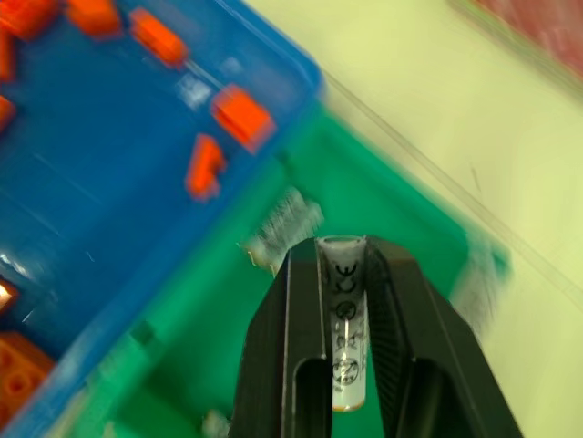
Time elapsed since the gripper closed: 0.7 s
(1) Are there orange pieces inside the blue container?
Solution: Yes, there are.
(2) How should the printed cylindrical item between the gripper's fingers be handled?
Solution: Grip it gently but securely.
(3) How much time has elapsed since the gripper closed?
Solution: 0.7 s
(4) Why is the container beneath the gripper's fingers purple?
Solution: It is not purple; it is green.
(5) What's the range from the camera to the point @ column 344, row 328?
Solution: 0.10 m
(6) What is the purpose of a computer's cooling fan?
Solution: It moves air to carry heat away from the internal components.
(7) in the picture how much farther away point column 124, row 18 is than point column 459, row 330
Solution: 0.15 m
